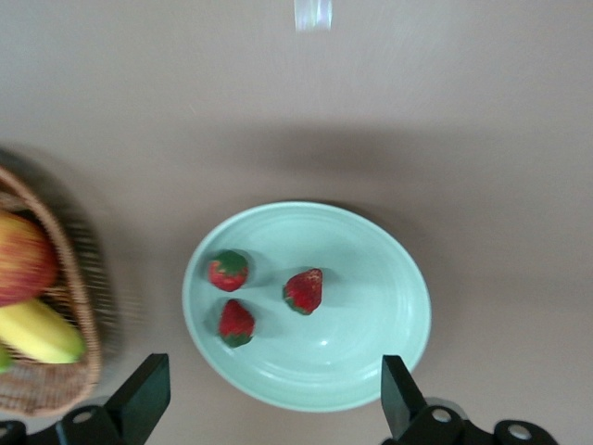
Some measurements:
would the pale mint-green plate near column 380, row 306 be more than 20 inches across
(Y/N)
N
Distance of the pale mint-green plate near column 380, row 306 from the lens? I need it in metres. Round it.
0.30 metres
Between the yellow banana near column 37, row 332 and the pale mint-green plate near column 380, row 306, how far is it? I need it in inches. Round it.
12 inches
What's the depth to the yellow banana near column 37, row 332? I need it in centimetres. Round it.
31 centimetres
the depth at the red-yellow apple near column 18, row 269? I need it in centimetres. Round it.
27 centimetres
